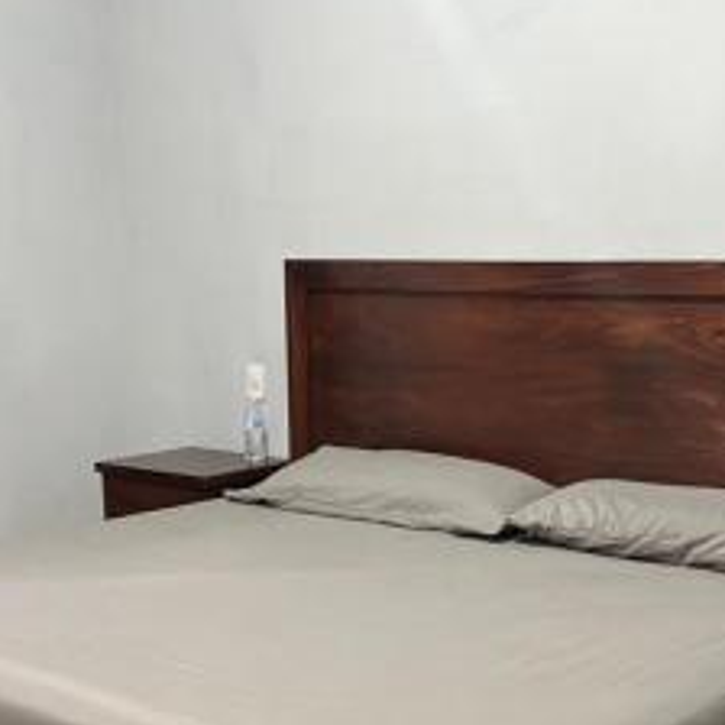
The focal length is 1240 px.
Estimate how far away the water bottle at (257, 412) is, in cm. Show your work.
Edges: (256, 361), (256, 462)
Actual size ≈ 30.8 cm
Size in the image = 462 - 361 = 101 px
Depth = focal length × actual size / size in the image = 1240 × 30.8 / 101 = 378.1 cm
